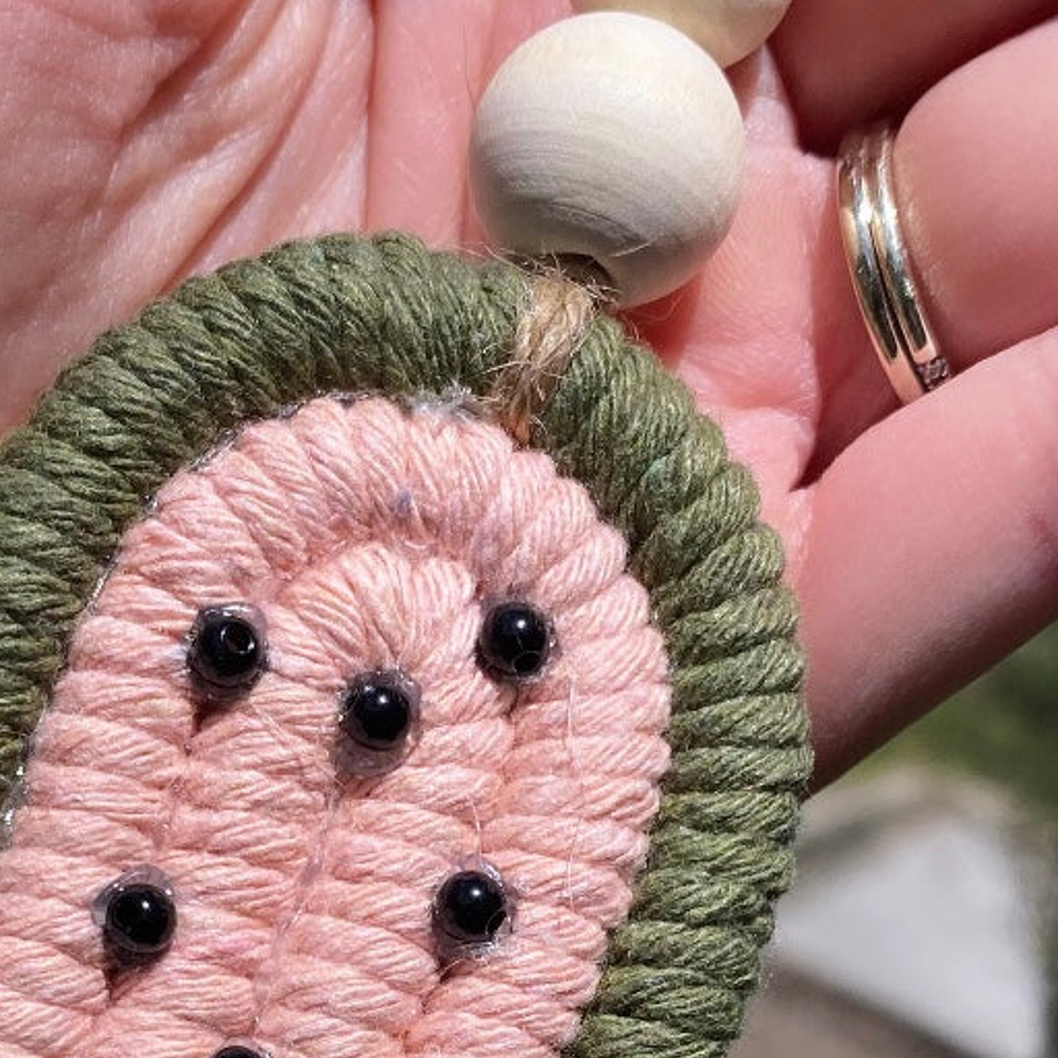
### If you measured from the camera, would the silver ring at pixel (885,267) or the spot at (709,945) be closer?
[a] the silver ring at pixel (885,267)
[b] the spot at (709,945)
[b]

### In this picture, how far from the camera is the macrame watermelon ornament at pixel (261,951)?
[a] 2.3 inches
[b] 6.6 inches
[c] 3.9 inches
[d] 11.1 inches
[b]

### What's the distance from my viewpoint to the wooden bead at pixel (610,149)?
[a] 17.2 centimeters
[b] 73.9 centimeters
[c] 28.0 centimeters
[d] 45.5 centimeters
[a]

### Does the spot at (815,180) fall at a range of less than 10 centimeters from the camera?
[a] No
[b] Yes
[a]

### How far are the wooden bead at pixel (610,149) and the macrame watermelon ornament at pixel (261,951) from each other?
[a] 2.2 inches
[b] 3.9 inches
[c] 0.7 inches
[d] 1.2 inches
[a]

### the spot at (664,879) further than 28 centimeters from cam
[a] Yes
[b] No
[b]

